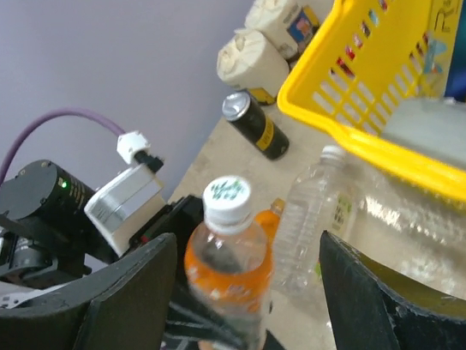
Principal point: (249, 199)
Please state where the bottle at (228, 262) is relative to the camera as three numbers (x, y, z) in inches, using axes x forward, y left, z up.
(9.0, 0.6, -1.7)
